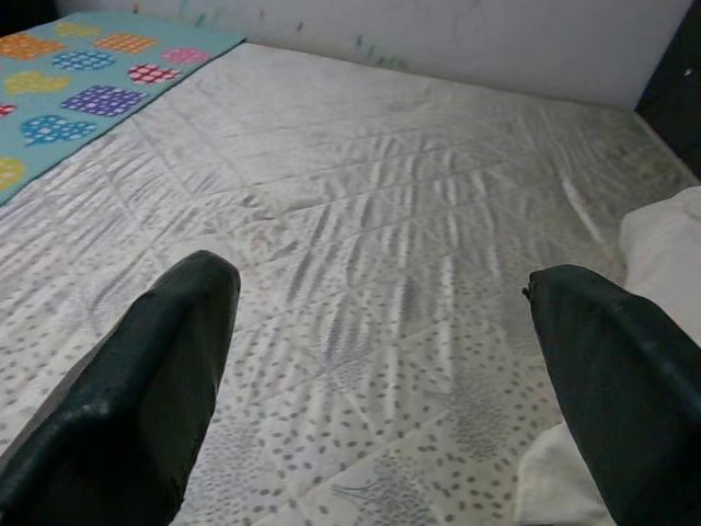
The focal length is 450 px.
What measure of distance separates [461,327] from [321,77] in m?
0.90

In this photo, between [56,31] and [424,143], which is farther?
[56,31]

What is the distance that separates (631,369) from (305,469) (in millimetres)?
395

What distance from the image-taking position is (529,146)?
1.04 metres

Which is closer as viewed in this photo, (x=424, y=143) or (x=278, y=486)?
(x=278, y=486)

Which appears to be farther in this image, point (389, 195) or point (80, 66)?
point (80, 66)

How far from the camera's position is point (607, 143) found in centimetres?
110.7

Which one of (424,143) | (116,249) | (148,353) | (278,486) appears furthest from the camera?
(424,143)

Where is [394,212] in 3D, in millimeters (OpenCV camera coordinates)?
(78, -85, 756)

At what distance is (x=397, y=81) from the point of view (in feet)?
4.16

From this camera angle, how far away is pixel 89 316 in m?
0.52

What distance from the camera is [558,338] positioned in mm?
92

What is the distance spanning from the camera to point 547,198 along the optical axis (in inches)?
34.07

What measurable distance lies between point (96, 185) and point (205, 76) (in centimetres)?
53.2

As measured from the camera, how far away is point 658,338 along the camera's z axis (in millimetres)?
67

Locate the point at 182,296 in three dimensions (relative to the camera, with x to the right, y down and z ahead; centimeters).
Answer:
(-2.8, 0.6, 7.4)

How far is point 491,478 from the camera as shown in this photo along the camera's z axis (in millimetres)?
428

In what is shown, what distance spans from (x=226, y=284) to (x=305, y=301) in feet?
1.59

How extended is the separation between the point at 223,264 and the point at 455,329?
510 mm

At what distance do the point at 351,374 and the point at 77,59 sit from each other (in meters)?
1.07

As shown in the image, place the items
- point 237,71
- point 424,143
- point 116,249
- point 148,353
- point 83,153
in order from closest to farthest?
point 148,353 → point 116,249 → point 83,153 → point 424,143 → point 237,71

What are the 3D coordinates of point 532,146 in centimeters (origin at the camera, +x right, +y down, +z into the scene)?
(43.3, -27.3, 104.0)

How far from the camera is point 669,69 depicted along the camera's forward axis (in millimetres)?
1175
